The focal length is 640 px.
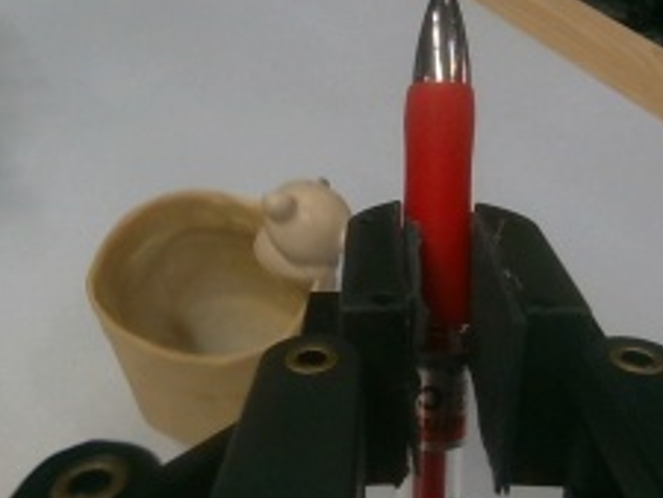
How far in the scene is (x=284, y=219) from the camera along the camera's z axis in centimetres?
18.9

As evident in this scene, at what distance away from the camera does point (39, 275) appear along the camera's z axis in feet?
1.008

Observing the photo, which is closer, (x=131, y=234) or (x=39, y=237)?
(x=131, y=234)

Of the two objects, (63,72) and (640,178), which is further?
(63,72)

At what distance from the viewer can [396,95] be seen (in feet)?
1.271

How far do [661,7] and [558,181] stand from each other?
57.24 inches

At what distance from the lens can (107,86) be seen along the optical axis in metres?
0.400

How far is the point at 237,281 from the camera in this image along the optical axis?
25.9 cm

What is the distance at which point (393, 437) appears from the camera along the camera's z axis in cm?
8.0

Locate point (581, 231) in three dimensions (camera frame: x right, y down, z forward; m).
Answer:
(0.126, -0.009, 0.314)

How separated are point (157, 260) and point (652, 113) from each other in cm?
33.2

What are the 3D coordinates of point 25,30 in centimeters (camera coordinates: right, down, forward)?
(-20.7, -14.8, 44.1)

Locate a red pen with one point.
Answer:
(437, 169)

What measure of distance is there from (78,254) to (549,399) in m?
0.282

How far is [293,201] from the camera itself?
188 millimetres

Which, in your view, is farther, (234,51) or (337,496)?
(234,51)

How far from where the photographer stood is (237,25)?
44.0cm
